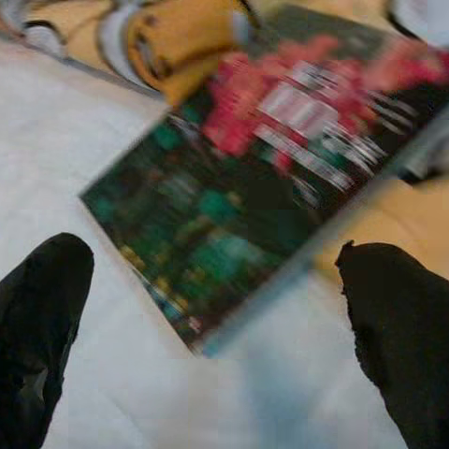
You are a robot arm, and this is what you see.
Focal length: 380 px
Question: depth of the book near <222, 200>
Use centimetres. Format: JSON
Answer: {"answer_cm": 21.5}

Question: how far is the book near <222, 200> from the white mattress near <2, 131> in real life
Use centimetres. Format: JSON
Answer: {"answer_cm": 23.4}

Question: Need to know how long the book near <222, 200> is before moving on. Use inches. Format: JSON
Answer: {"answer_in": 8.0}

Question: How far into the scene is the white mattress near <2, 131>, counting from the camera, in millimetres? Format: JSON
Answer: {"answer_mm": 337}

